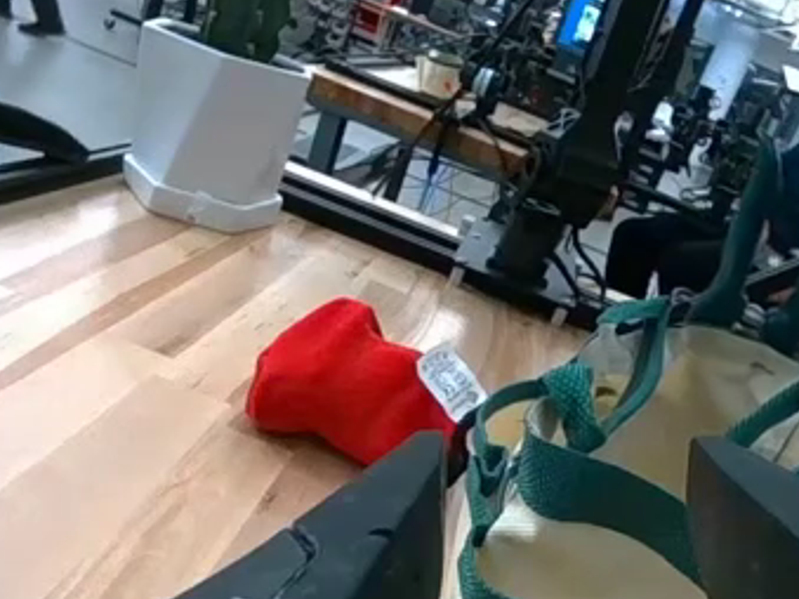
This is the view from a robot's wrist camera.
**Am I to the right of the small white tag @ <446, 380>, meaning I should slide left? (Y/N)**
Y

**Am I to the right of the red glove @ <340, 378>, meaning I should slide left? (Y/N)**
Y

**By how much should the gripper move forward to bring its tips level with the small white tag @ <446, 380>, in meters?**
About 0.26 meters, forward only.

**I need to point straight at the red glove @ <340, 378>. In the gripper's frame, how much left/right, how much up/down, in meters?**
Move the gripper 0.09 meters left and 0.10 meters down.

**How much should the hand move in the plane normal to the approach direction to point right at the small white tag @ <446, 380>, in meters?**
Move 0.04 meters left and 0.09 meters down.

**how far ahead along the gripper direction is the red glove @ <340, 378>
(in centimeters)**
Close to 27 centimeters.

